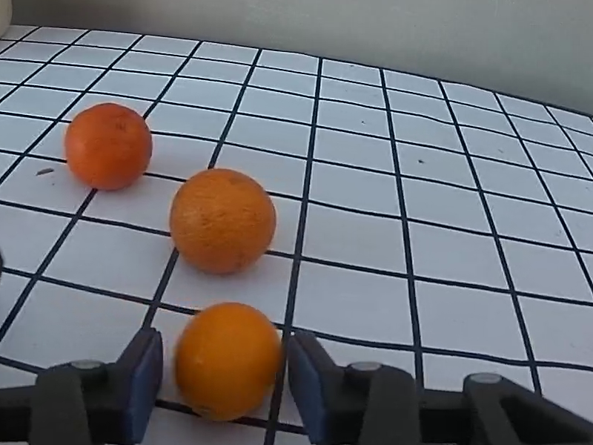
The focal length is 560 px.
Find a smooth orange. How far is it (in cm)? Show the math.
Location: (110, 141)
Endpoints: (64, 146), (152, 146)
Span in pixels = 152 - 64 = 88 px
Actual span: about 4.0 cm
Distance from the camera = focal length * actual span / span in pixels = 560 * 4.0 / 88 = 25.5 cm
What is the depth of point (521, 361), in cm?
18.1
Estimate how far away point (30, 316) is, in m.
0.186
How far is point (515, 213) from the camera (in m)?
0.264
